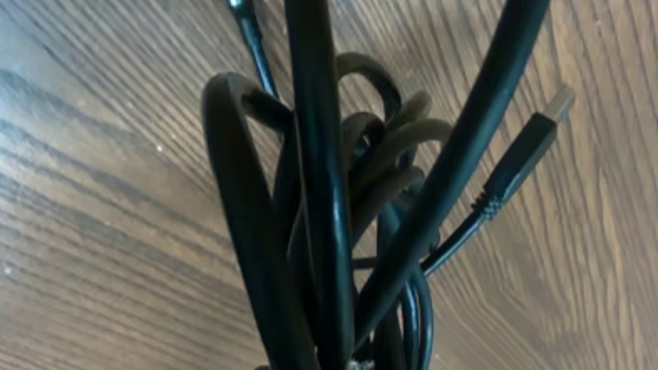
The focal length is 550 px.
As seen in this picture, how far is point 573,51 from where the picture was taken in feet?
0.792

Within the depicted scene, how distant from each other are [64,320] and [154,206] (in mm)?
76

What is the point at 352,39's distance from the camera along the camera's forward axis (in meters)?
0.202

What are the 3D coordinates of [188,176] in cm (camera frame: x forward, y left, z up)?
(21.6, 5.6, 0.3)

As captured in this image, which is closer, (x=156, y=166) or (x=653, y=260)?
(x=156, y=166)

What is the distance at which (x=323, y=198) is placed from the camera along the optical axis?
0.281ft

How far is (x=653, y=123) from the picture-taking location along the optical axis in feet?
0.954

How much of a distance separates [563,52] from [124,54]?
0.592 feet

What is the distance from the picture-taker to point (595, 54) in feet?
0.811

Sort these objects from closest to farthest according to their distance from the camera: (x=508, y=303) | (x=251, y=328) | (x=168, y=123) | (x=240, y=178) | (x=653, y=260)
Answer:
(x=240, y=178), (x=168, y=123), (x=251, y=328), (x=508, y=303), (x=653, y=260)

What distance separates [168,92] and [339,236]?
5.00 inches

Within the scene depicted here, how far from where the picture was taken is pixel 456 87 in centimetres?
23.2

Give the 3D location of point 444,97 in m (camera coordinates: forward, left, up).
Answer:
(0.234, -0.049, 0.037)

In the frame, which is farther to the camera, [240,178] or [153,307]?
[153,307]

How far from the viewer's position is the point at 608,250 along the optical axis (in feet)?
1.180

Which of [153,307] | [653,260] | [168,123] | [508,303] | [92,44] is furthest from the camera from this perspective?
[653,260]

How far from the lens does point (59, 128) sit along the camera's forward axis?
186mm

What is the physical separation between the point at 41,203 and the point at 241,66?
0.092m

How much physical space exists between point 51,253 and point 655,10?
10.92 inches

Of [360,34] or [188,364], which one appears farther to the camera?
[188,364]

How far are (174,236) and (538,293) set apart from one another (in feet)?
0.821

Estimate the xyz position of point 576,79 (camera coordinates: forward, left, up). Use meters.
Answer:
(0.253, -0.114, 0.048)

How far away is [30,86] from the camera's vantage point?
17.4 cm
